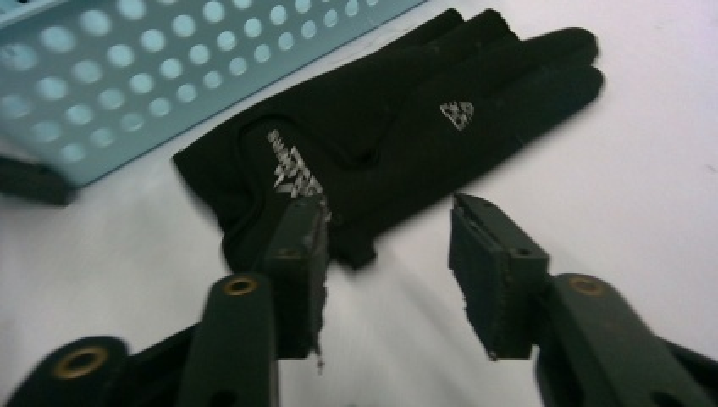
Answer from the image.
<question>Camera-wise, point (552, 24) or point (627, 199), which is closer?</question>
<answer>Point (627, 199)</answer>
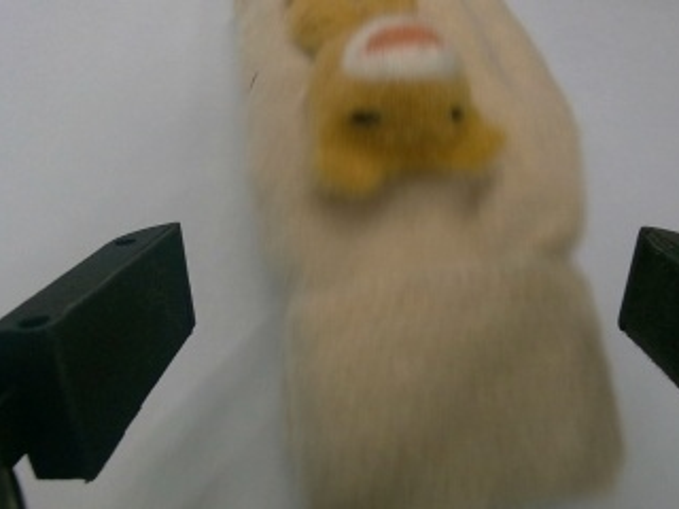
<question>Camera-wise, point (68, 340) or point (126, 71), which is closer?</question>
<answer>Point (68, 340)</answer>
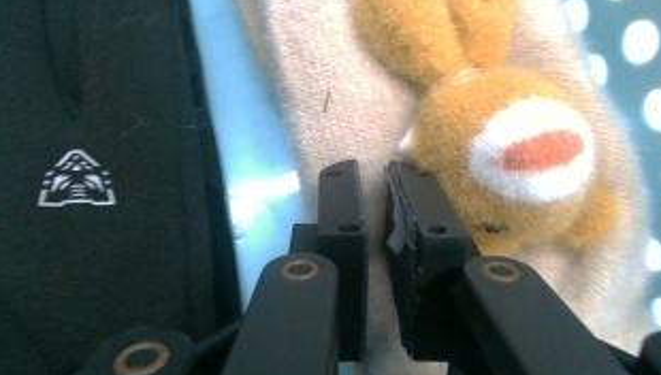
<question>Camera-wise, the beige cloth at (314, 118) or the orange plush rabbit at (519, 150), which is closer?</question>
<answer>The orange plush rabbit</answer>
